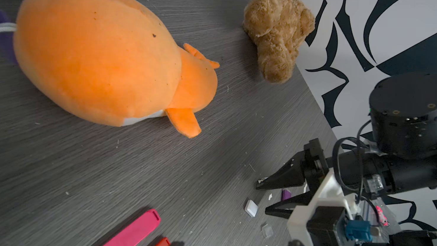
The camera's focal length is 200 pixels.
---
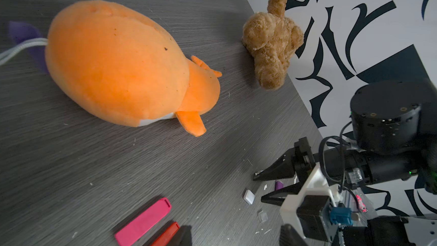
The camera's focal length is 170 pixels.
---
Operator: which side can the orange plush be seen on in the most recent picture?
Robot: left
